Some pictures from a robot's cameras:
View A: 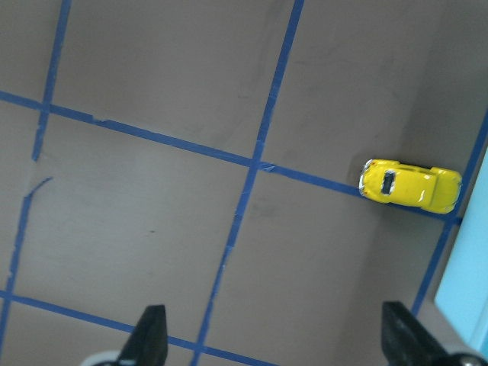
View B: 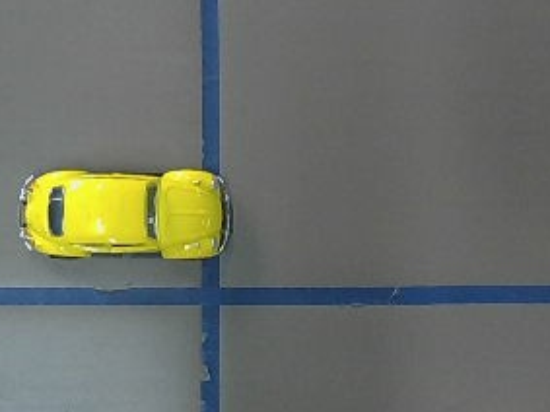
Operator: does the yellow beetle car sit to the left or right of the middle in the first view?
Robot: Right
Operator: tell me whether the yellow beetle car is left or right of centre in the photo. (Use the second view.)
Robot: Left
